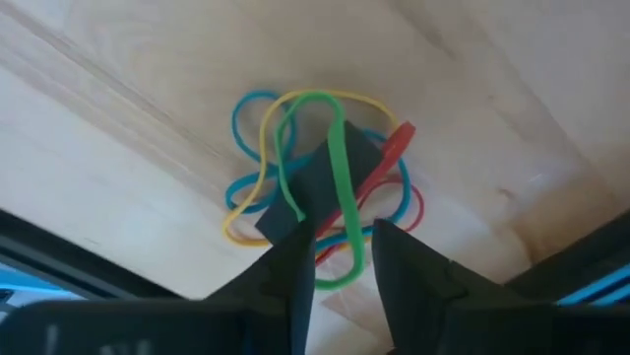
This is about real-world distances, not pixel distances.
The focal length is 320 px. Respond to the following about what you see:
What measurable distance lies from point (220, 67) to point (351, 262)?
107mm

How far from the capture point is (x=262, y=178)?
0.130m

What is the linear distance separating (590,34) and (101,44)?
162 millimetres

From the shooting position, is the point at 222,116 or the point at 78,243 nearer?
the point at 222,116

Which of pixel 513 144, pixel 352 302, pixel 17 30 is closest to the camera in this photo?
pixel 17 30

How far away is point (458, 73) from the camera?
0.112 m

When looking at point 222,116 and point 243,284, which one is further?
point 222,116

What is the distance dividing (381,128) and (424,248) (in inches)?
2.27

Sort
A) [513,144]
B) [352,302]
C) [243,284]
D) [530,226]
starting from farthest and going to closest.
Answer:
[352,302]
[530,226]
[513,144]
[243,284]

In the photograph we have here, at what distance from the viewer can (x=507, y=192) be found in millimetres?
140

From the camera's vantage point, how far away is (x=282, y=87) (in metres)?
0.114

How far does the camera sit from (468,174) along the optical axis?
0.440ft

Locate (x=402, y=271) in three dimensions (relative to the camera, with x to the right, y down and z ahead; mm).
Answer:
(21, 23, 76)

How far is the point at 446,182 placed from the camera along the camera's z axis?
0.448 feet

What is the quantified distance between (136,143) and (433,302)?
0.119m

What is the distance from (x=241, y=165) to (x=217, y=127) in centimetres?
1.8

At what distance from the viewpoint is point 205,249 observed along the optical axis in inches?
6.16

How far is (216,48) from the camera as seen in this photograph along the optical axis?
0.107 metres

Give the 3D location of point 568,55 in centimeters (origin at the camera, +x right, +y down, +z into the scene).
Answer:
(8.8, -4.2, 10.9)

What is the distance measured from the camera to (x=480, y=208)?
0.474 feet

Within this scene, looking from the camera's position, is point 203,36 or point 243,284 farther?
point 203,36

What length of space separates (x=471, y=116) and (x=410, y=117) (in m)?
0.023

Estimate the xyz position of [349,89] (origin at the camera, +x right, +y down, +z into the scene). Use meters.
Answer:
(0.013, -0.031, 0.115)
